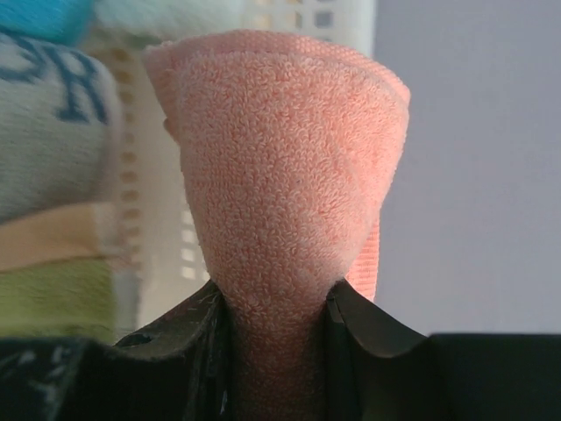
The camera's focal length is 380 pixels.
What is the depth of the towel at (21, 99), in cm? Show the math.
Physical span ≈ 4.7 cm
Opposite edges: (21, 37), (21, 216)
Span in the image = 216 - 37 = 179 px
Depth = focal length × physical span / span in the image = 380 × 4.7 / 179 = 10.0 cm
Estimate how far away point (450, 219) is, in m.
0.32
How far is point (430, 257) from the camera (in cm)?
33.8
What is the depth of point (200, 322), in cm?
8.3
